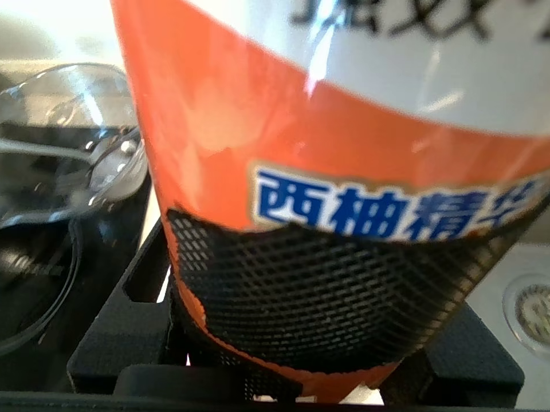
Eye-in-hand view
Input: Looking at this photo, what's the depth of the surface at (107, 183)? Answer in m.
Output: The camera is separated from the surface at (107, 183) by 0.347 m.
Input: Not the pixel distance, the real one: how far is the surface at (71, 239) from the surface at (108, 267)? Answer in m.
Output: In the real scene, the surface at (71, 239) and the surface at (108, 267) are separated by 0.053 m, point to point.
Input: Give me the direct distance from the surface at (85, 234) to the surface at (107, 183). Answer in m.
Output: The actual distance between the surface at (85, 234) and the surface at (107, 183) is close to 0.054 m.
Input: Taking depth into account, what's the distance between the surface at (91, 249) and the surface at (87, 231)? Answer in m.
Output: Taking depth into account, the surface at (91, 249) and the surface at (87, 231) are 0.020 m apart.
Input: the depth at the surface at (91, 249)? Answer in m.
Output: The z-distance from the camera to the surface at (91, 249) is 0.341 m.
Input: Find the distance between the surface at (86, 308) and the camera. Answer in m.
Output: The photo places the surface at (86, 308) at a depth of 0.322 m.
